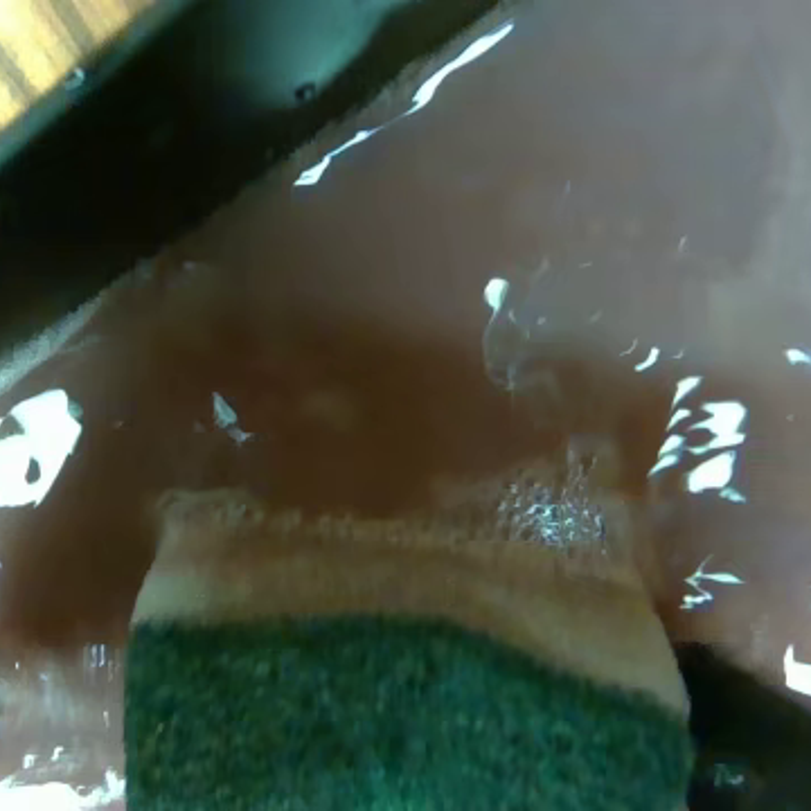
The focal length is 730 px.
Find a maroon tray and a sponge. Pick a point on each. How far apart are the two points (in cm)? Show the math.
Maroon tray: at (613, 203), depth ~ 7.6 cm
Sponge: at (411, 710), depth ~ 6.7 cm
Offset across the image ~ 5.4 cm
Depth offset = 7.6 - 6.7 = 0.9 cm
Distance = sqrt(offset across the image**2 + depth offset**2) = sqrt(5.4**2 + 0.9**2) = 5.5 cm
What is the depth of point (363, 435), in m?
0.08
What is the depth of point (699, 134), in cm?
7.3
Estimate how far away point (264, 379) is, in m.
0.08
